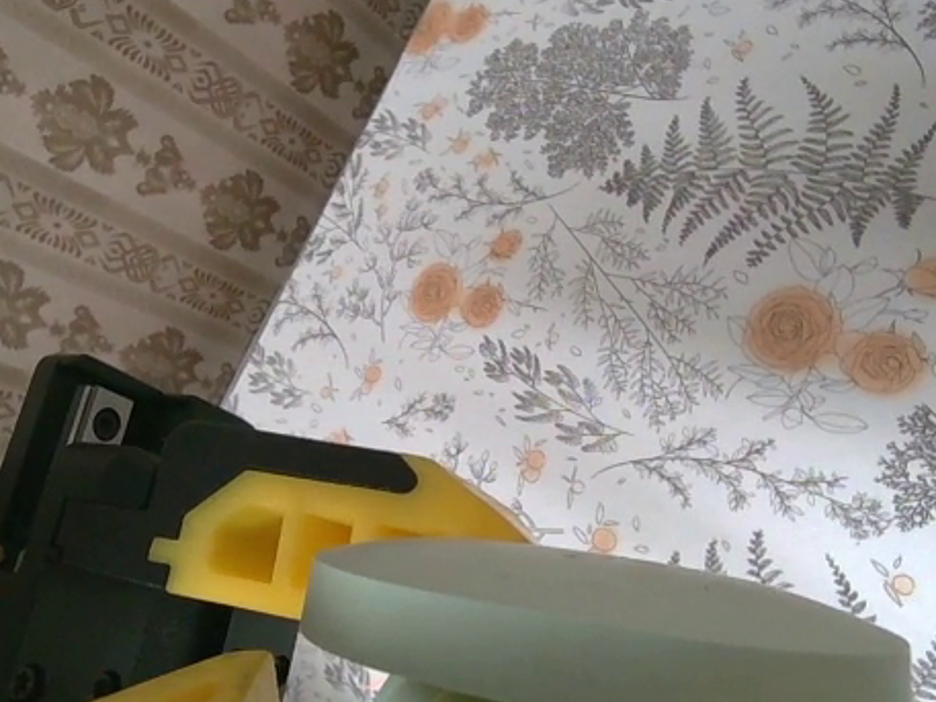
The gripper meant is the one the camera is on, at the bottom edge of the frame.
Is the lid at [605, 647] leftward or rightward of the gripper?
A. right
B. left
A
